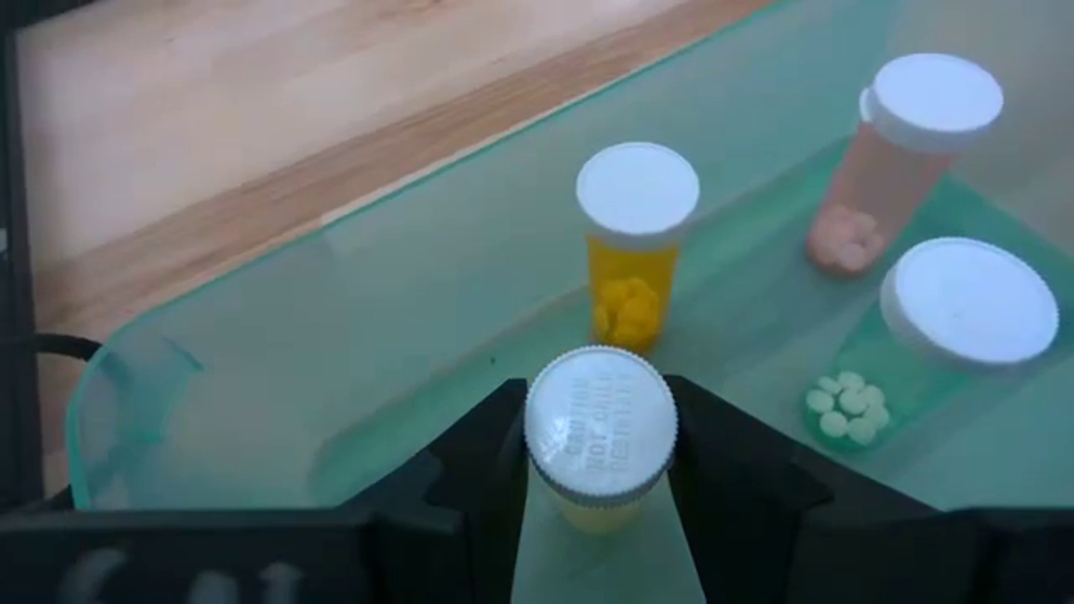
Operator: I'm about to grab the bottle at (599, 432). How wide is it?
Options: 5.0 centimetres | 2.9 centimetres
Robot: 2.9 centimetres
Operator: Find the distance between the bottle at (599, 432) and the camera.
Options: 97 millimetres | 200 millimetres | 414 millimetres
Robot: 97 millimetres
